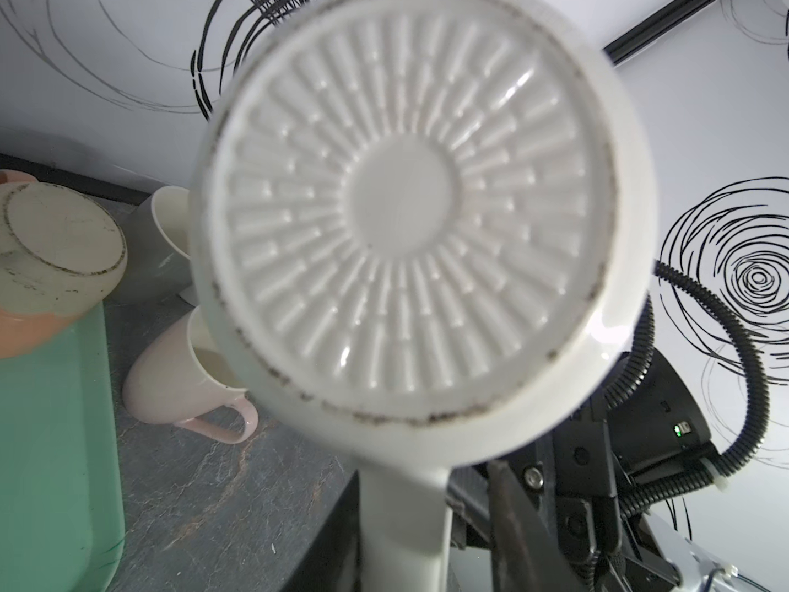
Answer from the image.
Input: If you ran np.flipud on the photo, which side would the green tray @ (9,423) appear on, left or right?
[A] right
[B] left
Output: [B] left
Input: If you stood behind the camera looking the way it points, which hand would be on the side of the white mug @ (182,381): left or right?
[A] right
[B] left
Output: [B] left
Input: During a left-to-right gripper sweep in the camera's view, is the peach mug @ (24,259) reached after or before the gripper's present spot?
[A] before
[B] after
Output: [A] before
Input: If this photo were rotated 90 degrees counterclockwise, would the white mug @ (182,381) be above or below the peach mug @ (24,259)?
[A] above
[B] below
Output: [A] above
